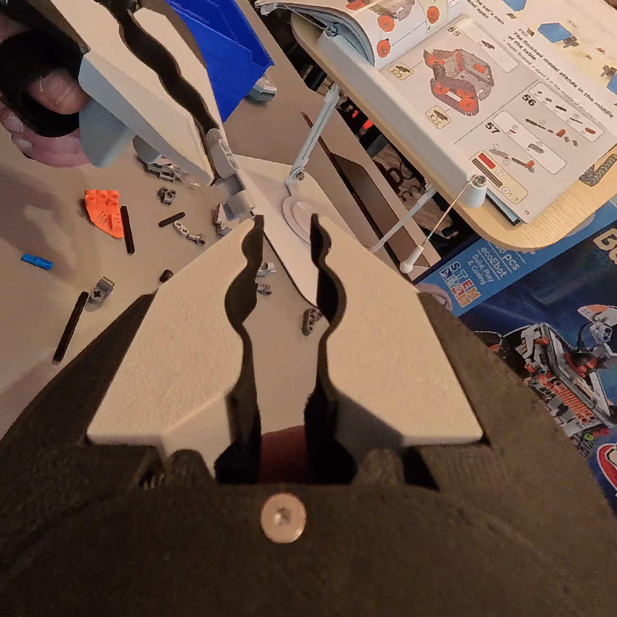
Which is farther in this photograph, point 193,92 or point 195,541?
point 193,92

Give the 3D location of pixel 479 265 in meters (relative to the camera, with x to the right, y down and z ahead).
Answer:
(0.177, -0.050, 0.405)

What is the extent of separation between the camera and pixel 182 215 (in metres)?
0.321

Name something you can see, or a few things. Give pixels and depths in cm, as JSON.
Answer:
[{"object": "open instruction booklet", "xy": [472, 78], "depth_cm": 32.6}]

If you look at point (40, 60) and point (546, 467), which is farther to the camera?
point (40, 60)

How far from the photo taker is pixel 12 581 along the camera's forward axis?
47 mm

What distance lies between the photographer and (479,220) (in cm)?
31.7

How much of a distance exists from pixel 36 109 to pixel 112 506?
176 mm

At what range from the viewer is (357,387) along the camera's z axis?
0.075 metres

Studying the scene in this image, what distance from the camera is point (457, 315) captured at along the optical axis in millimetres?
416

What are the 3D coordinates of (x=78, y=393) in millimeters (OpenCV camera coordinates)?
(-42, 15, 70)

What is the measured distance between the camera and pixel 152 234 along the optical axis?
0.295 metres

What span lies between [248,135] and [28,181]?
315 millimetres

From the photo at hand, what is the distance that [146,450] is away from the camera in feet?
0.208

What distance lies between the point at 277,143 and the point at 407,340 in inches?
20.83

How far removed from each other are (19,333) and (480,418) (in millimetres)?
226

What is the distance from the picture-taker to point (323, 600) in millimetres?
48
